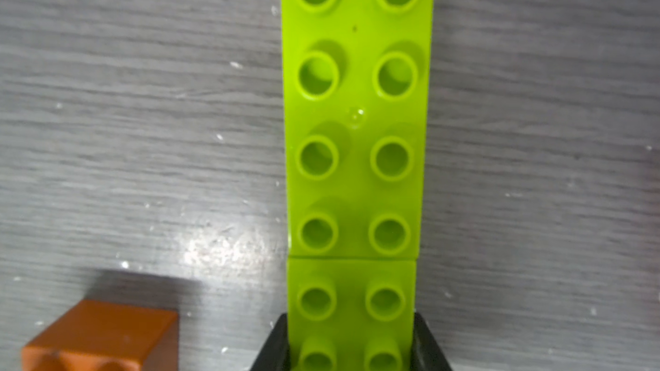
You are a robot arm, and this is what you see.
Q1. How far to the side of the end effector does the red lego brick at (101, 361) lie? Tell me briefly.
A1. Looks like 0.066 m left.

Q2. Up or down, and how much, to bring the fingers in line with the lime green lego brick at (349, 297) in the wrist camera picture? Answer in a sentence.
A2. Shift 0.027 m up to line up.

